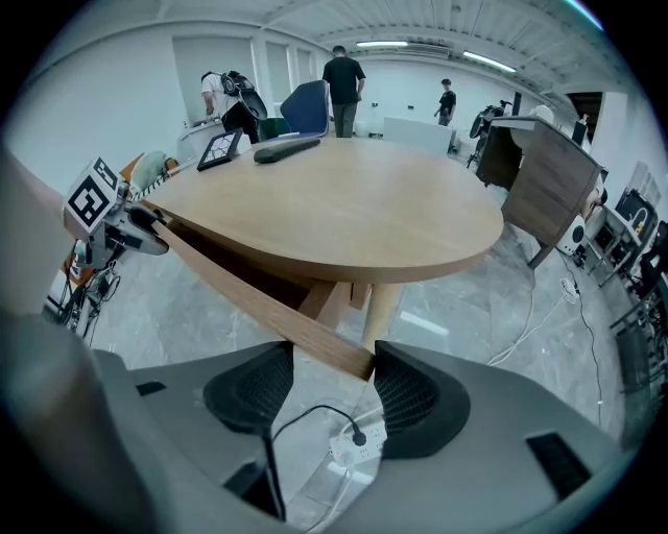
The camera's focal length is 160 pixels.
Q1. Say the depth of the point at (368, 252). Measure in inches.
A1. Approximately 3.3 inches.

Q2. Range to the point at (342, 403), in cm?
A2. 34.6 centimeters, roughly.

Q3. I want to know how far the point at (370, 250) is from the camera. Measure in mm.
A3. Its depth is about 85 millimeters.

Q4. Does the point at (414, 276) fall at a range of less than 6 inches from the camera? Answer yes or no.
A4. yes

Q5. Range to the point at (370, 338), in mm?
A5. It's 281 millimeters away.

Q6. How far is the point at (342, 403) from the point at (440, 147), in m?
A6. Approximately 2.167 meters.

